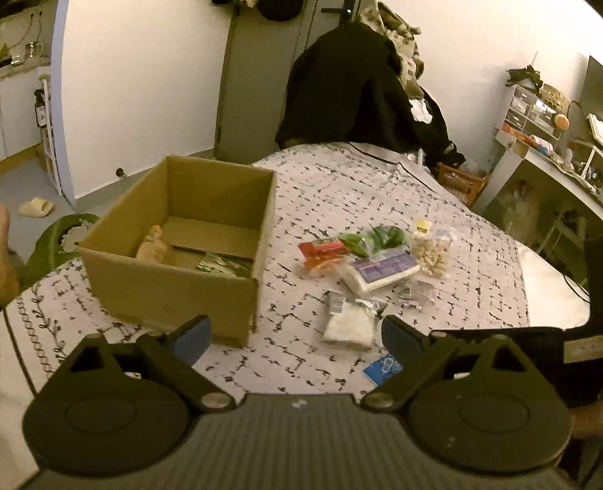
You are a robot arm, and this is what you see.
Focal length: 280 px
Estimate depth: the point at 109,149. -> 39.8 inches
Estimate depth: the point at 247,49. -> 46.7 inches
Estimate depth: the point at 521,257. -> 18.6 inches
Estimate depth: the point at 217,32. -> 43.5 inches
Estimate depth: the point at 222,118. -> 58.2 inches
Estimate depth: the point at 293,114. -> 27.7 inches
